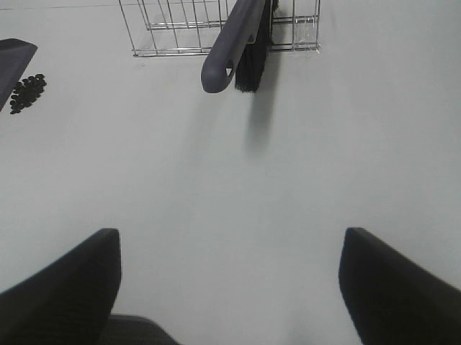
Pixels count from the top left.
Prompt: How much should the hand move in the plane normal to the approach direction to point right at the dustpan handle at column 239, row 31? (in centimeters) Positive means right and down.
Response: [1.5, -6.3]

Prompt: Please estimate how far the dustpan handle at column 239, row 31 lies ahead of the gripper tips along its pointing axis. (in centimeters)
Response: 28.4

